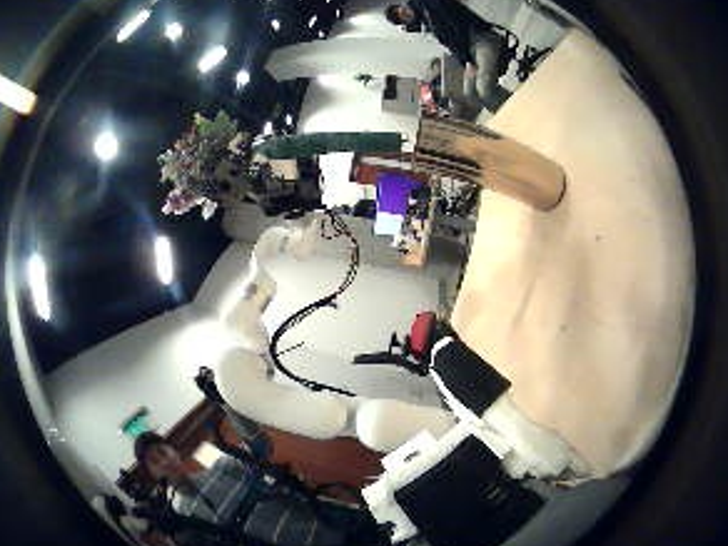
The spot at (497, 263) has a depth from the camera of 43.7 centimeters.
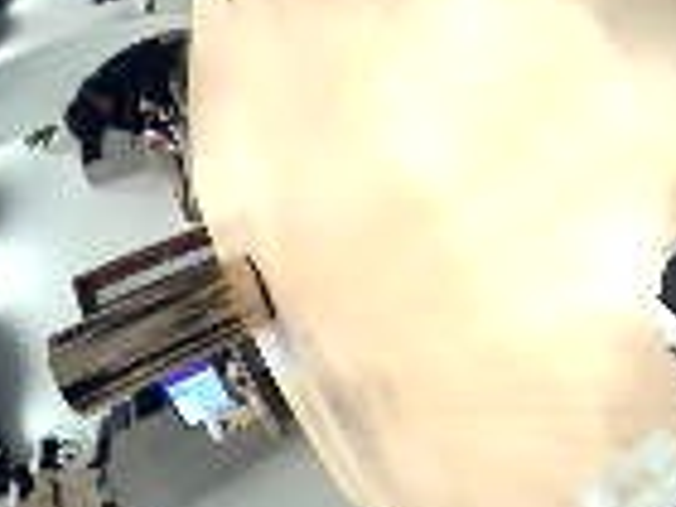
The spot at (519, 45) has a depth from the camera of 7.8 centimeters.
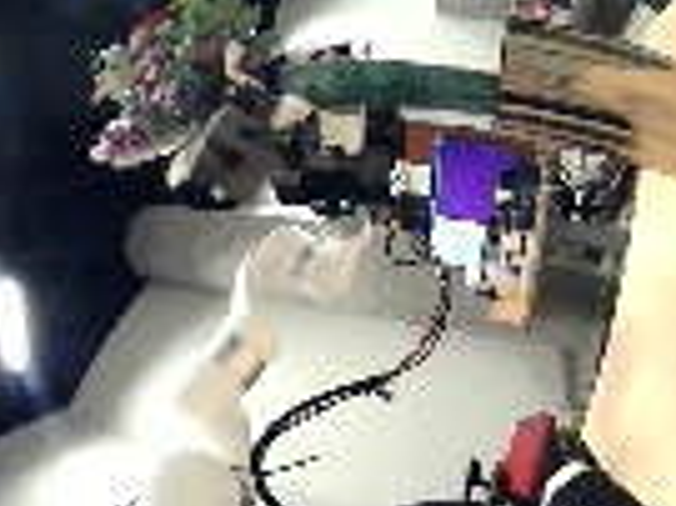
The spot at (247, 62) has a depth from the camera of 34.2 centimeters.
